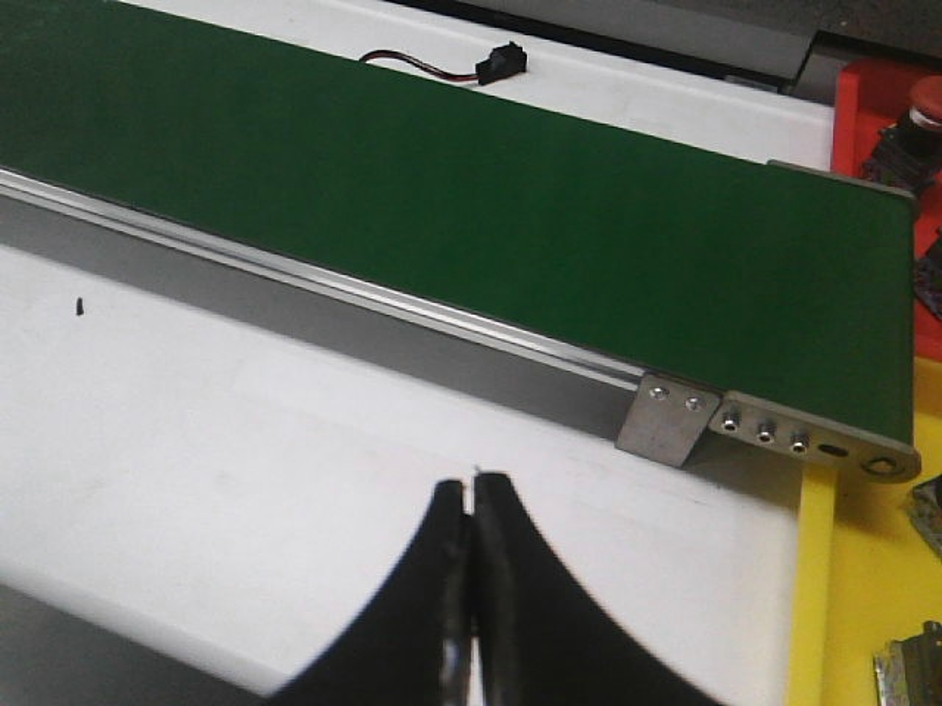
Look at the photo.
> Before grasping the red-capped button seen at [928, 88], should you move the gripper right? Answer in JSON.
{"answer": true}
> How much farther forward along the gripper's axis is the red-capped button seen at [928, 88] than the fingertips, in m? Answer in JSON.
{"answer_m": 0.344}
